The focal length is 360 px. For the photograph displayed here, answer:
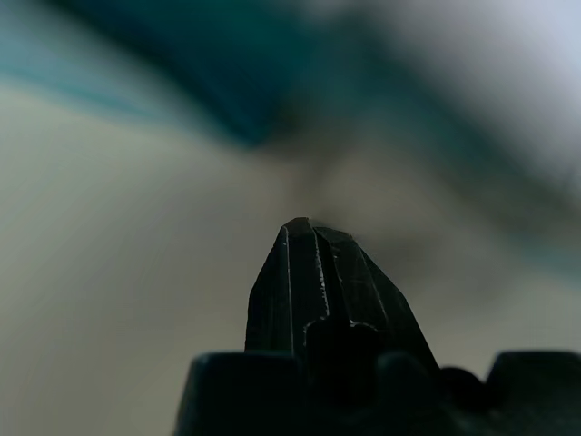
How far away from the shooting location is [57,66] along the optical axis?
0.317ft

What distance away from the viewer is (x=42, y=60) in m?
0.096

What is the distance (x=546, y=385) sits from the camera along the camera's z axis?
0.164ft

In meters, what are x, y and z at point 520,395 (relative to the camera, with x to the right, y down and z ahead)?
(0.033, 0.025, 0.050)

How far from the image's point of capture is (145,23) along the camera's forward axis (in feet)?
0.302

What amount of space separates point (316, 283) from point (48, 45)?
0.309ft

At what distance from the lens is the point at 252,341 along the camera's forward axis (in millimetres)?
64

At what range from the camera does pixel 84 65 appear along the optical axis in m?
0.096

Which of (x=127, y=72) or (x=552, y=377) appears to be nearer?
(x=552, y=377)

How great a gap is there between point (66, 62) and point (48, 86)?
0.033 feet

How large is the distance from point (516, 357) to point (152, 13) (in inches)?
4.25

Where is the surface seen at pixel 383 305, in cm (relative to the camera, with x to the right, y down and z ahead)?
(1.8, 1.6, 6.6)

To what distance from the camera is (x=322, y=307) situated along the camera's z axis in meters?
0.062

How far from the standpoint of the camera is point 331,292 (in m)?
0.065

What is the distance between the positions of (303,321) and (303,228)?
0.030 m

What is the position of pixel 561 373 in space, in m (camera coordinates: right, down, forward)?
(0.039, 0.022, 0.051)

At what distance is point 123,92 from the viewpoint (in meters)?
0.099

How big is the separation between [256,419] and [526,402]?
38 millimetres
